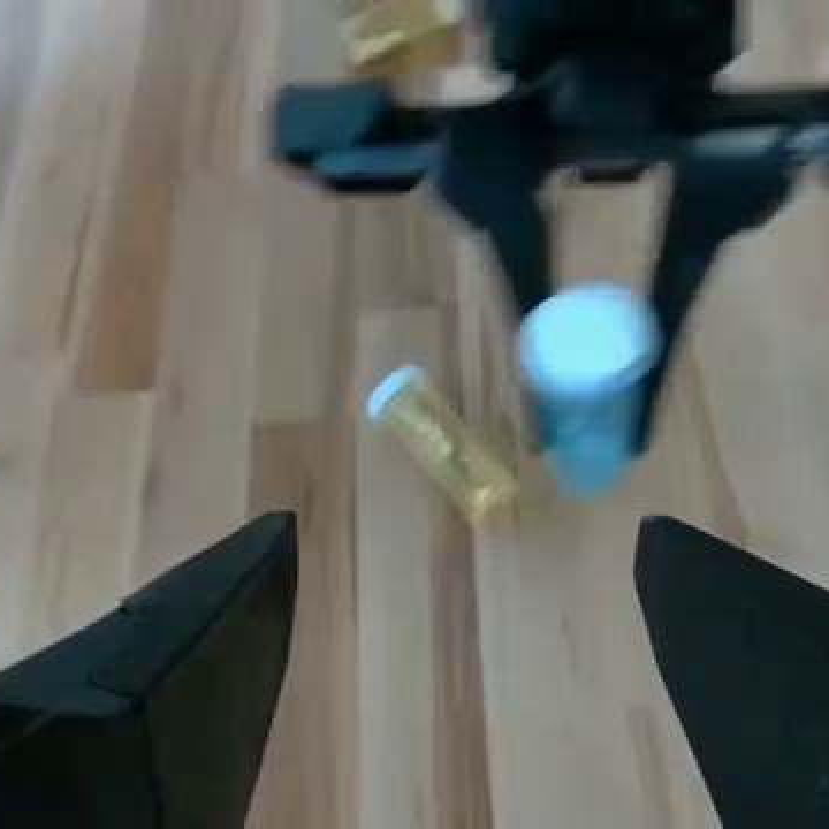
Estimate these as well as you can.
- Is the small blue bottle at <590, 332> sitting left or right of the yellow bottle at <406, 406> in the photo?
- Right.
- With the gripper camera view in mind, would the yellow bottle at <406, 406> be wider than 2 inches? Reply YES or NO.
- NO.
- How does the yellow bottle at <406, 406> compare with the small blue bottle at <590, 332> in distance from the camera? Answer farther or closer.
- Farther.
